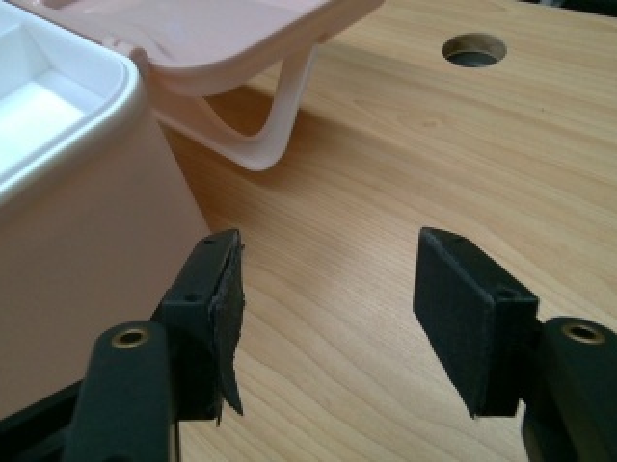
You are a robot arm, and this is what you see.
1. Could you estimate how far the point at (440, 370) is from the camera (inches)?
Depth: 7.9 inches.
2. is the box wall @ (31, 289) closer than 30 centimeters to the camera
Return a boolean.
true
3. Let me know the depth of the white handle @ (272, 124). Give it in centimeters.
It's about 22.7 centimeters away.
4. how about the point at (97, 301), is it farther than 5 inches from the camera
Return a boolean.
true
